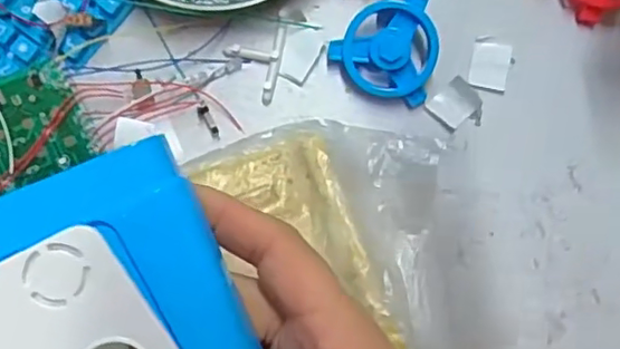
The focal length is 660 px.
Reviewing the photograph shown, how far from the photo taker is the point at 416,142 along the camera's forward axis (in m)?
0.329

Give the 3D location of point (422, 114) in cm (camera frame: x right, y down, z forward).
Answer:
(6.0, -3.2, 34.9)

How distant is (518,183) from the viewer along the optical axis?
0.346 m

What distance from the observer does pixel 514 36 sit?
1.174 feet

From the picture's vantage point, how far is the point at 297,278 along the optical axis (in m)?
0.211

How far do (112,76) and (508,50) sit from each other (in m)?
0.208

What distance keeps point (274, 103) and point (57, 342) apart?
0.186 metres

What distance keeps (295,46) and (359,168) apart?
0.076 metres

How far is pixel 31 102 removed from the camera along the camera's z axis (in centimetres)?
31.9

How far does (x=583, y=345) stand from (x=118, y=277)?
25.0cm

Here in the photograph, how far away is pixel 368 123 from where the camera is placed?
0.348 m

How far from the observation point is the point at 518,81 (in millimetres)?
354

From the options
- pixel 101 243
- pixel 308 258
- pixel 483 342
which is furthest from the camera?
pixel 483 342

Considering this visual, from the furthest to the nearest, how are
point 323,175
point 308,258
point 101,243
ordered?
point 323,175 > point 308,258 > point 101,243

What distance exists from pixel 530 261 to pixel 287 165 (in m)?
0.136

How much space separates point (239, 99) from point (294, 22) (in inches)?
2.00

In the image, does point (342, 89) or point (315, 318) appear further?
point (342, 89)

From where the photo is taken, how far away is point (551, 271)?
341mm

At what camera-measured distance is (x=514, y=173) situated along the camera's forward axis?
34.6cm

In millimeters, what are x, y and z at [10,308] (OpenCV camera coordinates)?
(-86, 38, 187)

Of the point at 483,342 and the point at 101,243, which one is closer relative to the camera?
the point at 101,243

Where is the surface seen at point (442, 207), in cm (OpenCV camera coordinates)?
(6.9, 1.7, 34.1)
